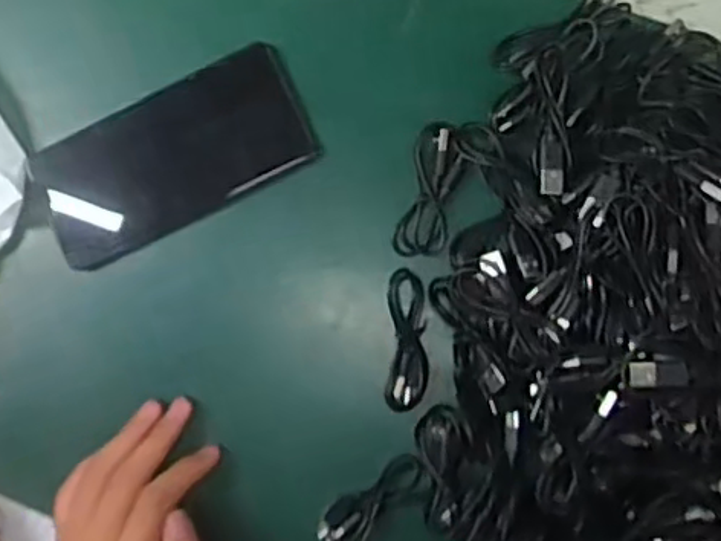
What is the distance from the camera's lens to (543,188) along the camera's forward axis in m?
0.453

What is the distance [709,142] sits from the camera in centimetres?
44.0

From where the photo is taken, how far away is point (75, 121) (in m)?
0.510

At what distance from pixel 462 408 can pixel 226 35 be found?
0.839 feet

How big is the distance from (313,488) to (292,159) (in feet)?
0.624

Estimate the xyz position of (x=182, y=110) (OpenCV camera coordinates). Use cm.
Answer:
(-10.2, -9.1, 48.5)

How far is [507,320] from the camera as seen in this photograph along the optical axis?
0.460 metres

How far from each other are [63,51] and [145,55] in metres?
0.050

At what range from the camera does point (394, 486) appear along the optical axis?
1.588 feet

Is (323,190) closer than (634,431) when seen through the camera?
No

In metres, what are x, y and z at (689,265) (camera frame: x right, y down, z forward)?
(0.156, -0.003, 0.406)

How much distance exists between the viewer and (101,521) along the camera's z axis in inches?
18.33

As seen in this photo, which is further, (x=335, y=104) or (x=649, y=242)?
(x=335, y=104)

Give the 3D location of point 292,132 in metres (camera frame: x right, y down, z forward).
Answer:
(-0.039, -0.079, 0.487)

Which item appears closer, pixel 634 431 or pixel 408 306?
pixel 634 431

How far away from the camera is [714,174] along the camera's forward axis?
1.357 feet

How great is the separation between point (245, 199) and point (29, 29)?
0.550 ft

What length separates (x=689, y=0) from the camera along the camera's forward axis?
1.548 feet

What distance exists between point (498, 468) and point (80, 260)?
0.266m

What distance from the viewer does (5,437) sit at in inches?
19.92

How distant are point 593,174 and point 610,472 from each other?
15.5cm
